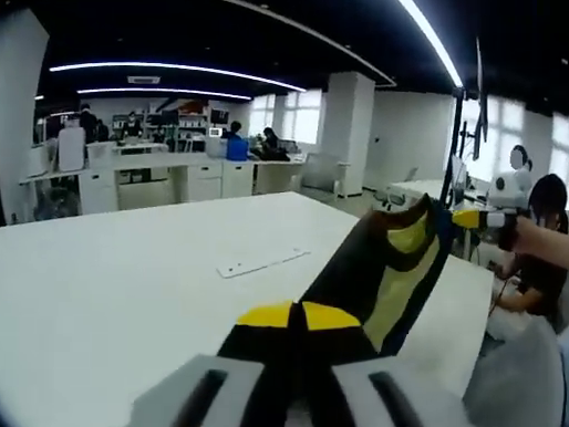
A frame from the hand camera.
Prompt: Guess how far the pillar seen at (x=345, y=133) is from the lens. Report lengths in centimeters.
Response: The pillar seen at (x=345, y=133) sits about 432.5 centimeters away.

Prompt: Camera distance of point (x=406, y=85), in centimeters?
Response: About 414.7 centimeters from the camera.

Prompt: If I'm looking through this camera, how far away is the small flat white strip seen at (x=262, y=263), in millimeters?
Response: About 642 millimeters.

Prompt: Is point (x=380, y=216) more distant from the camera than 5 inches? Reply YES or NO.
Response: YES

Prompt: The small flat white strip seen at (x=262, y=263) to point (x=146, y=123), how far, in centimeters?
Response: Approximately 619.3 centimeters.

